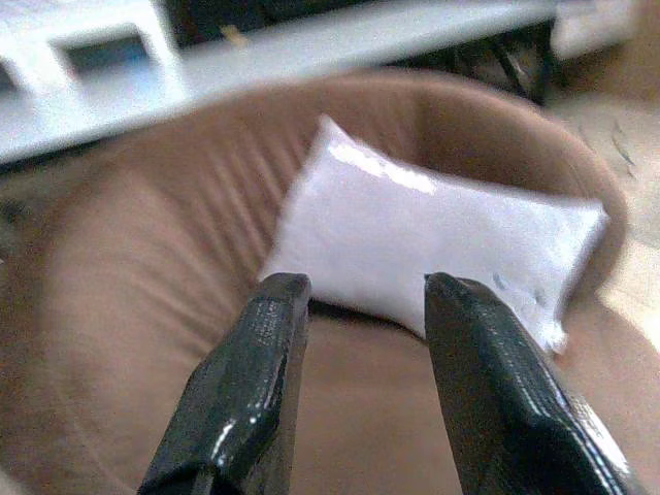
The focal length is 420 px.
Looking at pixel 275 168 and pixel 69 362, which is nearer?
pixel 69 362

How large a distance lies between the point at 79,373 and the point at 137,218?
0.210m

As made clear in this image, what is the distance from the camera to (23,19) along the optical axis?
117.8cm

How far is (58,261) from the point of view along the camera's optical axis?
0.471 metres

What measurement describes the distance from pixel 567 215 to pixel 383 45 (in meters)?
0.566

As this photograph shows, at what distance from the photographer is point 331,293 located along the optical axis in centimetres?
59.7

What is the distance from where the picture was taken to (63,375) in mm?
409

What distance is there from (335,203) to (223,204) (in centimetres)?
16.7

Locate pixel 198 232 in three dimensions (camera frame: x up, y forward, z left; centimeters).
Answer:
(2.2, 59.9, 19.2)

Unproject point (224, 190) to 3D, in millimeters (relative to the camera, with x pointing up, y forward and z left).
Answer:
(85, 621, 162)

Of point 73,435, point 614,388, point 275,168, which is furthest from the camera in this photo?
point 275,168

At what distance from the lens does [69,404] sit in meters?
0.401

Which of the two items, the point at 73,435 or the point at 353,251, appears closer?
the point at 73,435

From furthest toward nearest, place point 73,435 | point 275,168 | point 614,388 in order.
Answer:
point 275,168 > point 614,388 > point 73,435

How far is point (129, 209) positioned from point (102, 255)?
0.078 metres

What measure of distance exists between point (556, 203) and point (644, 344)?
0.238 m

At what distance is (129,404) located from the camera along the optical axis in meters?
0.441

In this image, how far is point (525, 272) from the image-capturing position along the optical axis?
19.72 inches

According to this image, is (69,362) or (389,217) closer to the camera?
(69,362)

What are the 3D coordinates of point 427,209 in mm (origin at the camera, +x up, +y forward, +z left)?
(49, 548, -121)

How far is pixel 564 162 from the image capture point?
0.593m

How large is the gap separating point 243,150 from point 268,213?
0.342 feet

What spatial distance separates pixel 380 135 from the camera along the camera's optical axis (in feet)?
2.240
